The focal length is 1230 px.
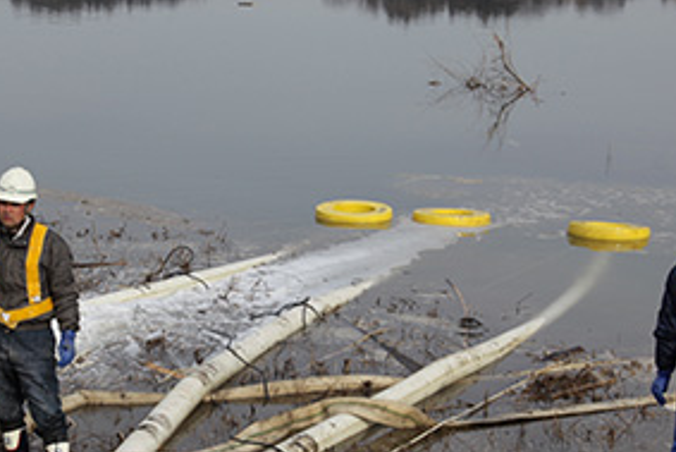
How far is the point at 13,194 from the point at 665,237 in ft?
39.3

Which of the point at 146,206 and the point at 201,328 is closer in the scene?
the point at 201,328

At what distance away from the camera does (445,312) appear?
1277cm

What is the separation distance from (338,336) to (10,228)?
4936mm

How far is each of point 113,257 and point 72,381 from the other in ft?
16.0

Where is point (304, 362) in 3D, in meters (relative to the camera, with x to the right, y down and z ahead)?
(-0.29, 1.19, 10.77)

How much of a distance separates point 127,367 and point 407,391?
239 cm

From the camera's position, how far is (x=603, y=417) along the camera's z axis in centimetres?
982

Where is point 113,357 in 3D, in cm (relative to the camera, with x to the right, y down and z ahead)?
(-194, 113, 1046)

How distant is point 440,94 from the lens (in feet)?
111

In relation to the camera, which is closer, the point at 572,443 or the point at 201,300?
the point at 572,443

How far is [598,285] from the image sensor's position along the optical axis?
1435 centimetres

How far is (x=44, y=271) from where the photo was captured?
7368mm

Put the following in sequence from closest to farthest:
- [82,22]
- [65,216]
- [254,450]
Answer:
[254,450] < [65,216] < [82,22]

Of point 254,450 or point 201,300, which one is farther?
point 201,300

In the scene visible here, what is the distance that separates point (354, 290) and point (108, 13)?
50280 mm

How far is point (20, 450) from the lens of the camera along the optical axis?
795cm

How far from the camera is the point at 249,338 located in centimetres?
1071

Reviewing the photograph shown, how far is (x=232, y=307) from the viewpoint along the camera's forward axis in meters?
12.4

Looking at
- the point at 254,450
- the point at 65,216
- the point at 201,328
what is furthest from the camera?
the point at 65,216

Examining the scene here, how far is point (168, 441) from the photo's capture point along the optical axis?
876cm

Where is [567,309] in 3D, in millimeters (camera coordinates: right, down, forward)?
(2376, 886, 13186)

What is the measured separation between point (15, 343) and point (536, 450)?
3.92m
